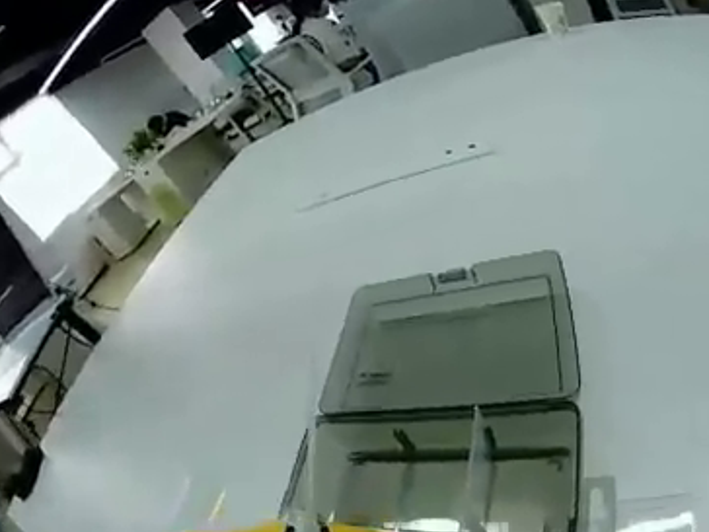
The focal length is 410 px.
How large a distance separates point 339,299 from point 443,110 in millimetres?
447

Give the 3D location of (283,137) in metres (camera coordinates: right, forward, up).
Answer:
(-0.188, 1.114, 0.368)

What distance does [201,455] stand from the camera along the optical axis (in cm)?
33.0

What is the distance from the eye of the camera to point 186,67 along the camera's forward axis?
5213 mm

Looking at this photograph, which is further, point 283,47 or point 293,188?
point 283,47

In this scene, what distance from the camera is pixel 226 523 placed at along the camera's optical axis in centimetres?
26.0

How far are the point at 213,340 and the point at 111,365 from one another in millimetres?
263

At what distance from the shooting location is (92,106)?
14.524 feet

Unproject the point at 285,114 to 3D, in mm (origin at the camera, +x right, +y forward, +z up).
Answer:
(-668, 4100, 1624)

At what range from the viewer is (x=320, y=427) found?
0.246 metres

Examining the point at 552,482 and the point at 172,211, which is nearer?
the point at 552,482

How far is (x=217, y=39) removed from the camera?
3.343 m

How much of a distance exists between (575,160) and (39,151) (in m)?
5.378

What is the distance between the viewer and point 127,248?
162.46 inches

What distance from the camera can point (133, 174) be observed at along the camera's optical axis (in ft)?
12.328

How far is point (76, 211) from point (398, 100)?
4688 mm

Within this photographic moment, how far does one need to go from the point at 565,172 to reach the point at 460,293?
8.48 inches

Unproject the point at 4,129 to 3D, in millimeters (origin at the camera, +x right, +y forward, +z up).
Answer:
(-4005, 3420, 1924)

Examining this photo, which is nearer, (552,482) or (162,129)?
(552,482)

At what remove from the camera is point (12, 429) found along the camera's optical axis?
1.243 m

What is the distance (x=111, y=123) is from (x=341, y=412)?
5.792m

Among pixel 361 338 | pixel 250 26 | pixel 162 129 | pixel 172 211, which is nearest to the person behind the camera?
pixel 361 338

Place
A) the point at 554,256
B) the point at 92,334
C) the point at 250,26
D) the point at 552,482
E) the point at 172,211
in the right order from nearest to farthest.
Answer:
the point at 552,482 → the point at 554,256 → the point at 92,334 → the point at 250,26 → the point at 172,211
